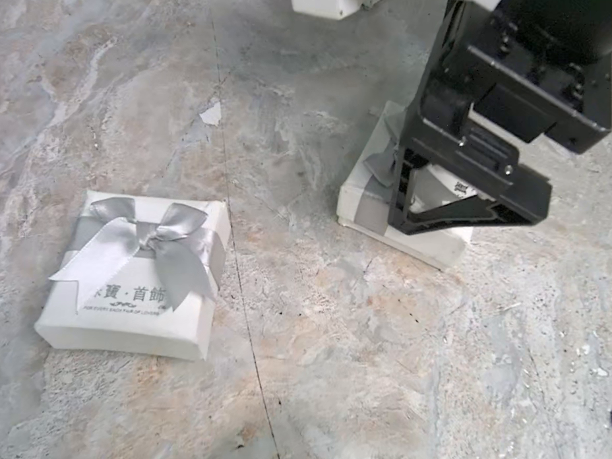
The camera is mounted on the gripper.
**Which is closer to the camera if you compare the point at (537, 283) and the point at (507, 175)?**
In the depth comparison of the point at (537, 283) and the point at (507, 175), the closer one is the point at (507, 175).

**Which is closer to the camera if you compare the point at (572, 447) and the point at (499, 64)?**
In the depth comparison of the point at (572, 447) and the point at (499, 64), the closer one is the point at (499, 64).

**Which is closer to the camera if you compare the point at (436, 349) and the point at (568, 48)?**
In the depth comparison of the point at (436, 349) and the point at (568, 48), the closer one is the point at (568, 48).

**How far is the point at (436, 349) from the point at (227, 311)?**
The straight-line distance between the point at (436, 349) and the point at (227, 311) is 11.6 cm.

